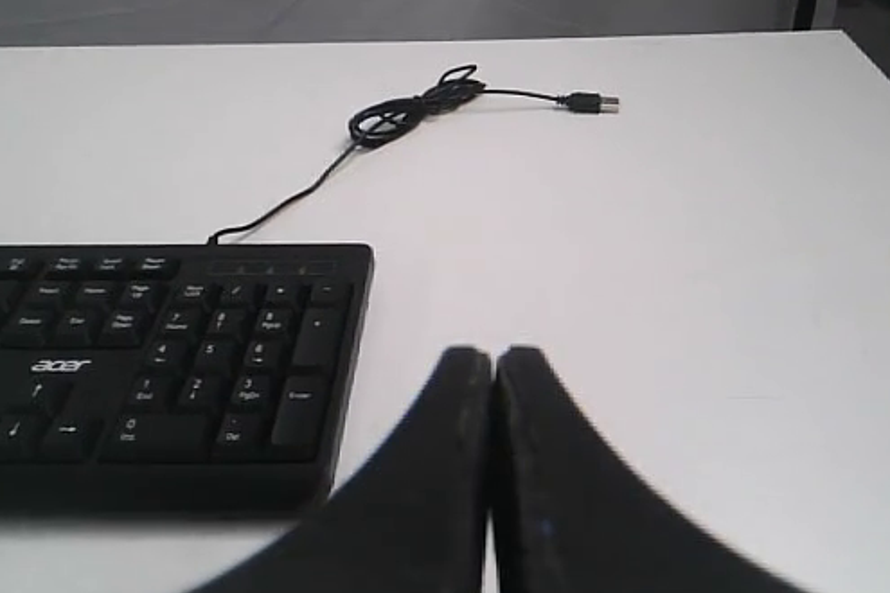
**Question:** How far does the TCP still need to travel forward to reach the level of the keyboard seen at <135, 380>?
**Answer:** 17.6 cm

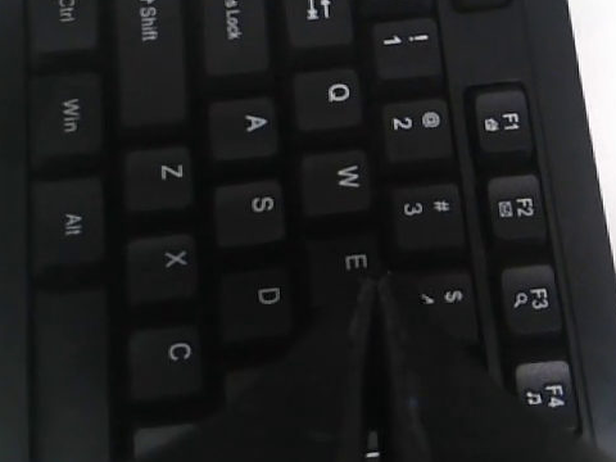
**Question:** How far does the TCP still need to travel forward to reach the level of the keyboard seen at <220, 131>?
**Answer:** 3.2 cm

